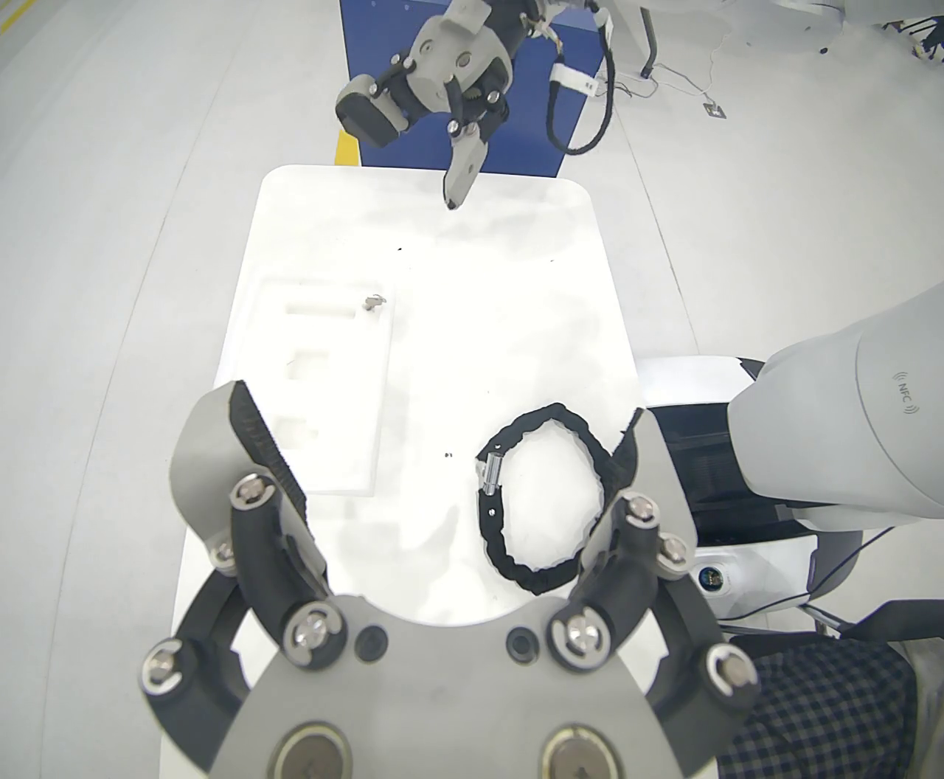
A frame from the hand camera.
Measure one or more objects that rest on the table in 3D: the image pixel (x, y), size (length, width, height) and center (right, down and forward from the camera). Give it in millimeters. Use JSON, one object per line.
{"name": "white foam tray", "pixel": [312, 352], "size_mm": [290, 205, 41], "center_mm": [-212, -18, 443]}

